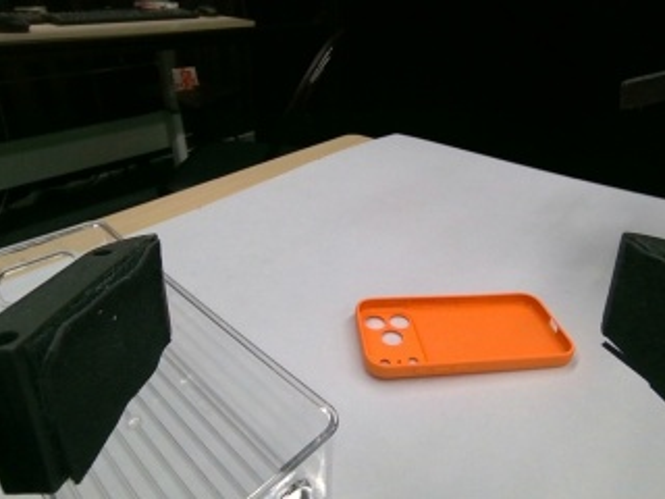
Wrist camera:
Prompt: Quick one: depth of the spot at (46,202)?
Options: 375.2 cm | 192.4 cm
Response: 192.4 cm

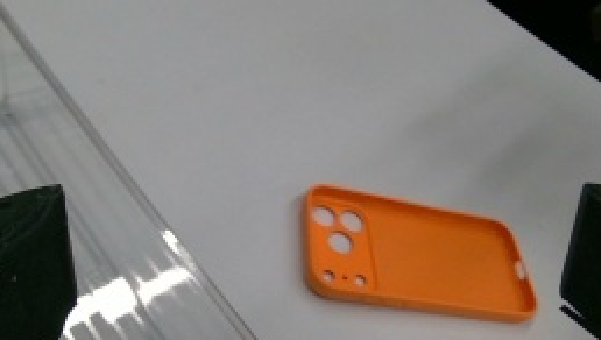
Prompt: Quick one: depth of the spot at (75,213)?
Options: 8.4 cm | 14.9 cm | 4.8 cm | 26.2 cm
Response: 26.2 cm

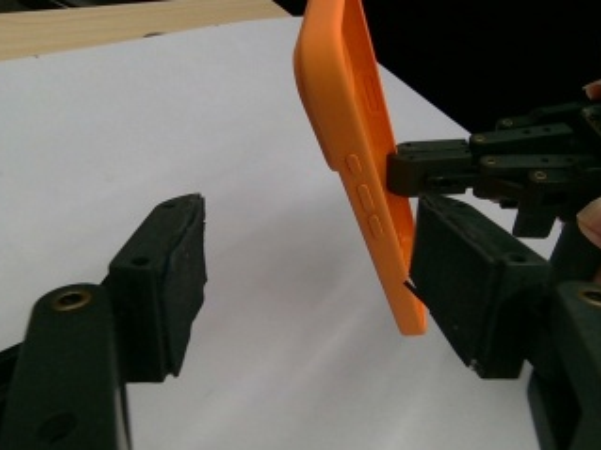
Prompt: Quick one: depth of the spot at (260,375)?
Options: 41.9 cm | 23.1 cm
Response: 23.1 cm

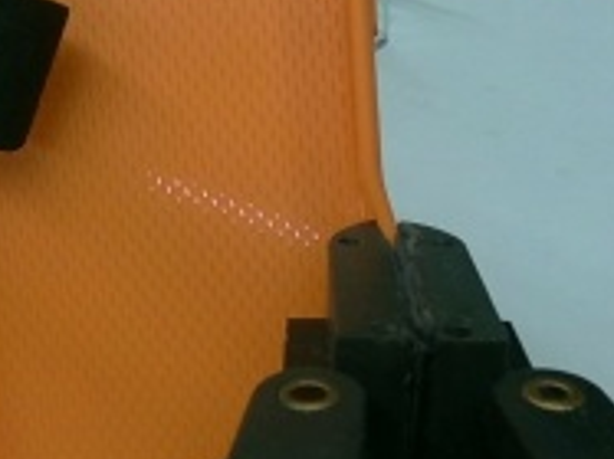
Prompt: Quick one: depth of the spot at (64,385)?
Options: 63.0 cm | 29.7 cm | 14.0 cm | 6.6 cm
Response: 14.0 cm

